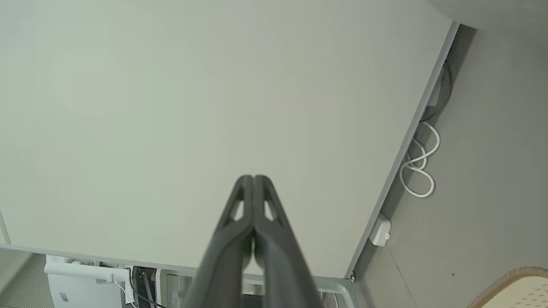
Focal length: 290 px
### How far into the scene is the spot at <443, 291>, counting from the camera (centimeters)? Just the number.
65.6

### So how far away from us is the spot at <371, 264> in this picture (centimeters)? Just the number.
99.3

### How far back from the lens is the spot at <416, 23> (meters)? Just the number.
0.656

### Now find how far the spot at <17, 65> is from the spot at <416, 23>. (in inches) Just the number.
36.5

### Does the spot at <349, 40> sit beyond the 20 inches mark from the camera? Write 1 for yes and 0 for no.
1

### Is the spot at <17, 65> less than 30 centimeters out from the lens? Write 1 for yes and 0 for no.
0

